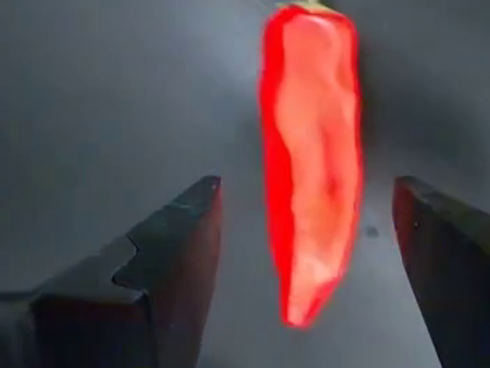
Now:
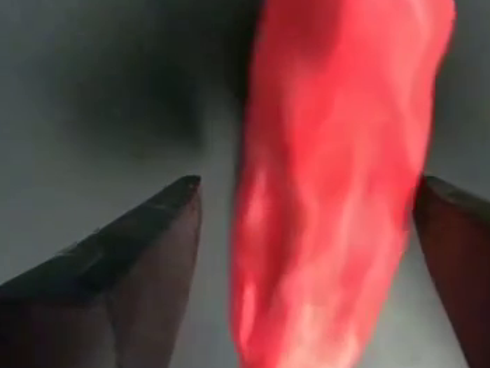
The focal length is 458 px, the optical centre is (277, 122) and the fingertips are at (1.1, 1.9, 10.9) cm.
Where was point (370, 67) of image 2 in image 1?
[307, 67]
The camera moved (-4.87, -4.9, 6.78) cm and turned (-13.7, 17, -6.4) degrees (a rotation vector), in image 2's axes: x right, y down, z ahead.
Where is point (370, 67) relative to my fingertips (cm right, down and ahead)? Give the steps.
Match in image 1: (307, 67)
Lens distortion: small
Corrected for the turn = (307, 67) rotated by (13.7, -17, 6.4) degrees = (180, -57)
Shift in x = 180 - 370 = -190 px
Pixels from centre = 180 - 277 = -97 px
Depth = (focal length * move right - pixels from centre * move ahead) / shift = (458 * (-4.87) - (-97) * 6.78) / (-190) = (-2230.46 - (-657.66)) / (-190) = -1572.8 / (-190) = 8.3 cm
Right of the camera = (x - centre x) * depth / focal length = (370 - 277) * 8.3 / 458 = 1.7 cm
Down from the camera = (y - centre y) * depth / focal length = (67 - 122) * 8.3 / 458 = -1.0 cm
From the fingertips = (right, down, depth) - fingertips = (1.7, -1.0, 8.3) - (1.1, 1.9, 10.9) = (0.6, -2.9, -2.6) cm
Is that point where the fingertips would close? no
